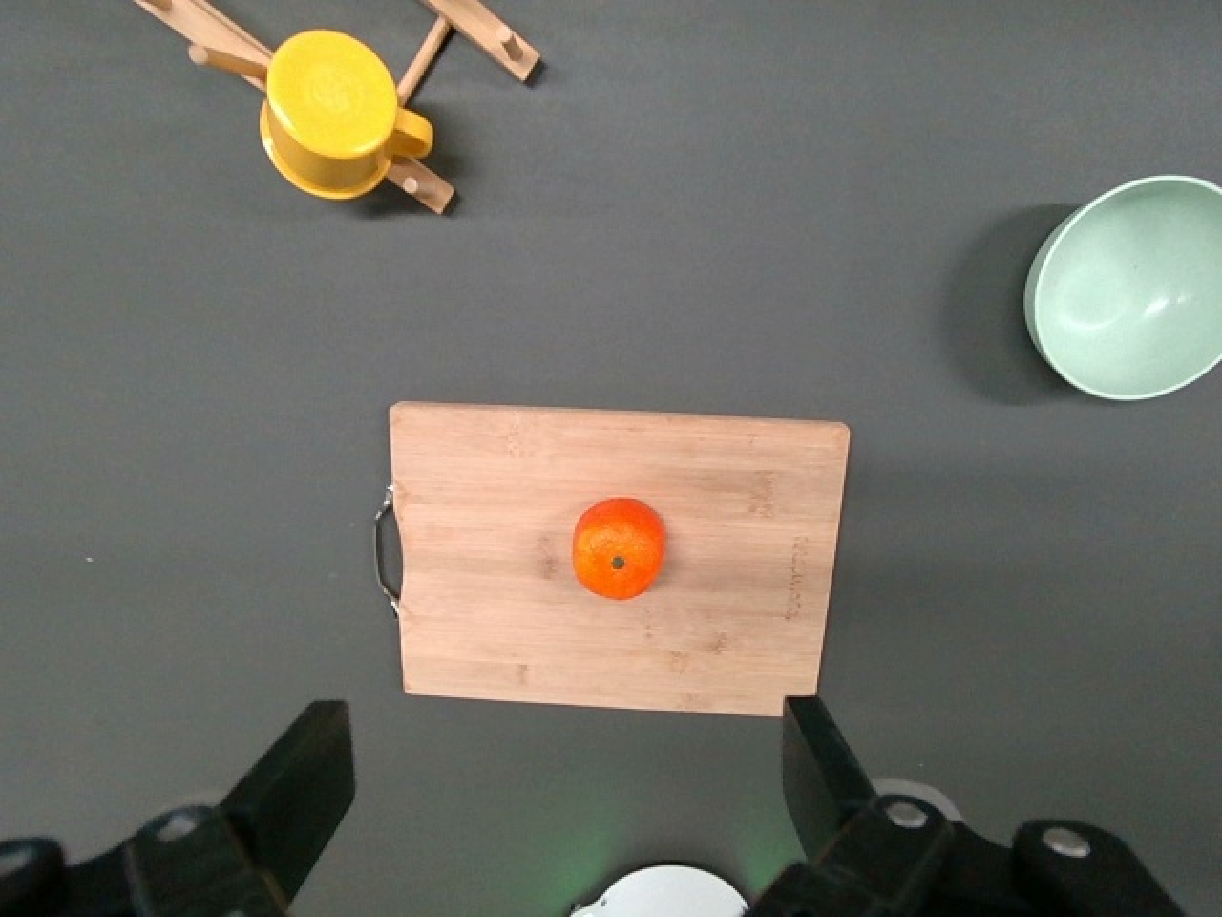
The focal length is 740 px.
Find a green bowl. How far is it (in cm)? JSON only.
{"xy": [1131, 289], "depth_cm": 48.7}
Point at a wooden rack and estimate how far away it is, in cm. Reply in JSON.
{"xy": [489, 33], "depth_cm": 45.2}
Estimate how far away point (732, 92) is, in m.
0.479
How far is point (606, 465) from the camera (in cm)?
53.7
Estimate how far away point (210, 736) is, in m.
0.630
